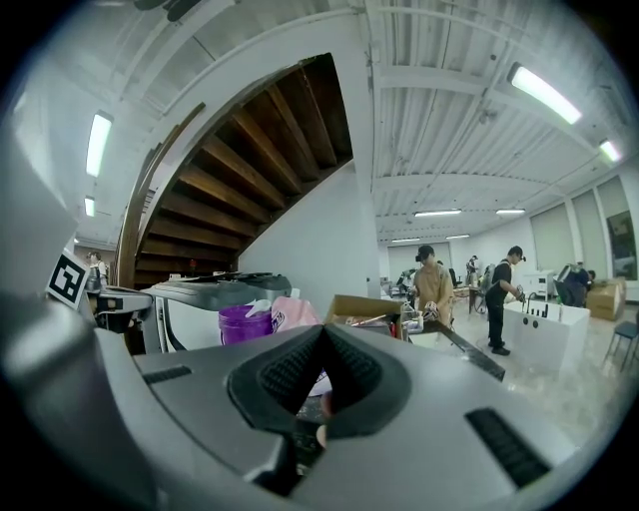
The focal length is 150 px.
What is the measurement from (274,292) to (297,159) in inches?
51.43

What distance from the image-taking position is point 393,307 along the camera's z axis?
106.4cm

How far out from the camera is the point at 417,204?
121.30 inches

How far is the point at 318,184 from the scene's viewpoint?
1773 millimetres

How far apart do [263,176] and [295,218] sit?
63.1 centimetres

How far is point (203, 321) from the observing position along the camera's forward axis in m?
0.514

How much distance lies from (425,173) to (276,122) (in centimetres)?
237.6

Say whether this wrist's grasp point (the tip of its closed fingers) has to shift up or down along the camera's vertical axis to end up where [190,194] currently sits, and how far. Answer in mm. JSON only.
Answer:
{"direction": "up", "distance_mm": 535}

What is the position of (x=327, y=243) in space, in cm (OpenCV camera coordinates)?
(6.2, -10.0, 173.3)

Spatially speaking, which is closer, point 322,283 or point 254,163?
point 254,163

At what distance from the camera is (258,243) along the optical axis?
191.7 centimetres

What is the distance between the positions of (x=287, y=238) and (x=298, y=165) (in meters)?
0.856

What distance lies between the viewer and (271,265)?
185.6 cm

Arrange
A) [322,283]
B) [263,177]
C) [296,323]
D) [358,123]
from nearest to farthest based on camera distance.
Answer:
[296,323]
[358,123]
[263,177]
[322,283]

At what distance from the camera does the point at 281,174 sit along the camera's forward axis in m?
1.363

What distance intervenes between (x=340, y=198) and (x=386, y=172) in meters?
1.079

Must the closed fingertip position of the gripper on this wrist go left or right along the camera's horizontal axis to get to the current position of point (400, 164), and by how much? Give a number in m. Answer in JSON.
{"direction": "right", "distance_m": 1.162}

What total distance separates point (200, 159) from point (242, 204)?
60.8 centimetres

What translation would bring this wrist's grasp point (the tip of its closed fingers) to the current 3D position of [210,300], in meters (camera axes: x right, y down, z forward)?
(-0.498, 0.169, 0.461)

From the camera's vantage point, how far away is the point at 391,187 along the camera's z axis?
229.1 centimetres

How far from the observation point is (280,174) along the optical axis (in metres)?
1.365

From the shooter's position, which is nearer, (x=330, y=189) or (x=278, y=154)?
(x=278, y=154)

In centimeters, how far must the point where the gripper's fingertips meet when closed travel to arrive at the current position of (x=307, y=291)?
169.2

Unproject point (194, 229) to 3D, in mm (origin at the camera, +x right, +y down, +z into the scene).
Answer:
(-1306, -230, 1253)

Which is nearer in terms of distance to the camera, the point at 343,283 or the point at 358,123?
the point at 358,123

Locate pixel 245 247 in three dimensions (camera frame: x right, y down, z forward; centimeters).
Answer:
(-105.6, -6.3, 191.9)

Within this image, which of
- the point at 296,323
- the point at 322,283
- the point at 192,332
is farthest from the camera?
the point at 322,283
